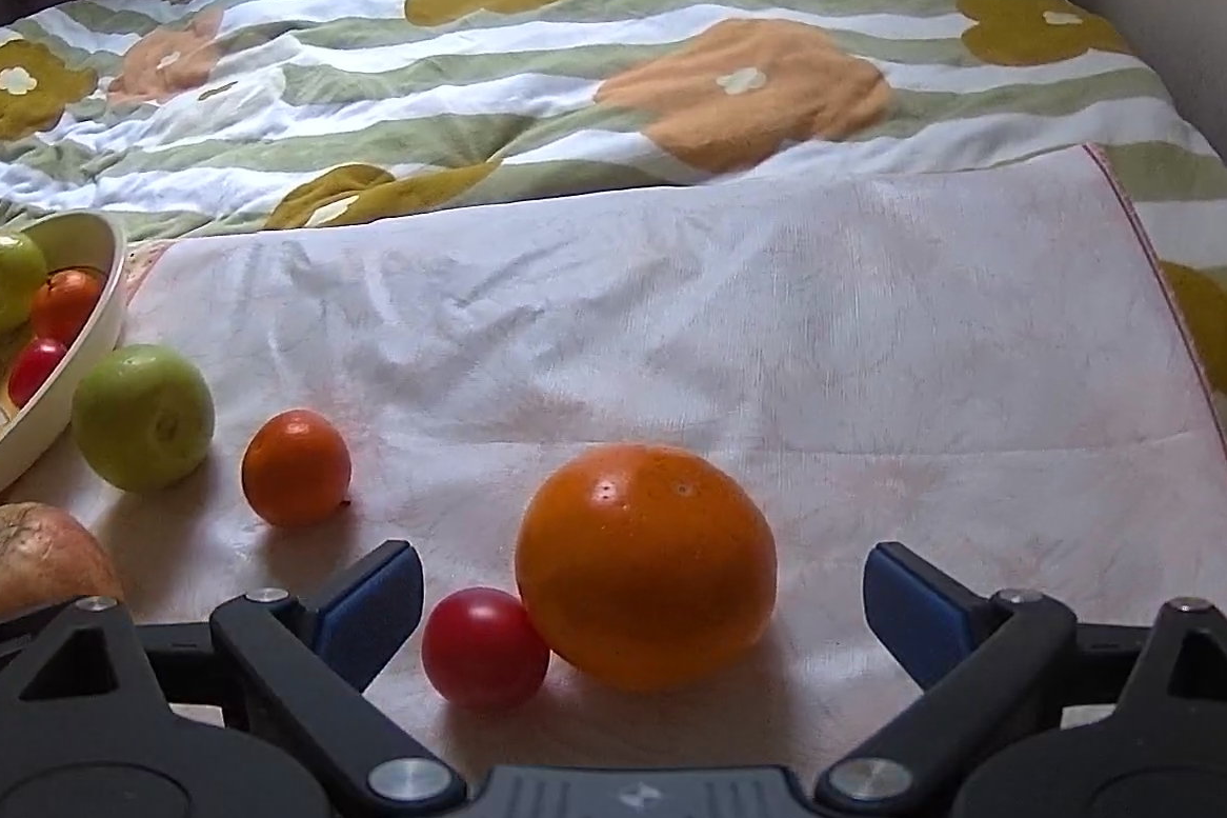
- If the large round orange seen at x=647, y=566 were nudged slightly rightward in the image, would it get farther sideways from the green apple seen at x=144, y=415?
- yes
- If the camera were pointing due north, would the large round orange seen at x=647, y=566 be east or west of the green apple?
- east
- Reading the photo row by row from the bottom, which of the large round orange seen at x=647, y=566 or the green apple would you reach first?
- the large round orange
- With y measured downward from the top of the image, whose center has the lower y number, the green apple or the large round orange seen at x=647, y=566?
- the green apple
